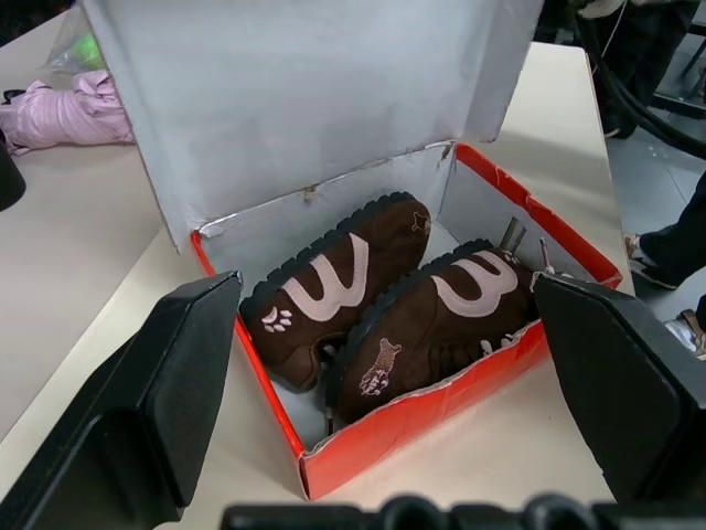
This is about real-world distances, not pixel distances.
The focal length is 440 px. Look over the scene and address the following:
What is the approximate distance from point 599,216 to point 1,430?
0.439 metres

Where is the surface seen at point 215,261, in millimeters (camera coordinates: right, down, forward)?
(-77, -2, 241)

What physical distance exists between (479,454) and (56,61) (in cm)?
53.0

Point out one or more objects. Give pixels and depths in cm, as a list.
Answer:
- shoes (330, 293): 22.3 cm

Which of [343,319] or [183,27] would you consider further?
[343,319]

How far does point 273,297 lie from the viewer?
0.214m

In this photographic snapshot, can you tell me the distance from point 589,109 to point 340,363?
437mm

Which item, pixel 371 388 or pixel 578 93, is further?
pixel 578 93

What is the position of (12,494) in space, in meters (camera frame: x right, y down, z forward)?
(-0.040, 0.027, 0.051)

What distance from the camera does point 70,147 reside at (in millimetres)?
387

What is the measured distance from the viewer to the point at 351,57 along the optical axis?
8.33 inches

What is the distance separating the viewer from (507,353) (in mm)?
206

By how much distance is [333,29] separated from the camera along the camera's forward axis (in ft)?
0.646

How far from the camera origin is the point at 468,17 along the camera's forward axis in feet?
0.751

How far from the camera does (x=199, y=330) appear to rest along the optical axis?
0.077 metres

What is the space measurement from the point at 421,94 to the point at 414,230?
78 mm

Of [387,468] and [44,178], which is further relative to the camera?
[44,178]

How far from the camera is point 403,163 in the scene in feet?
0.898
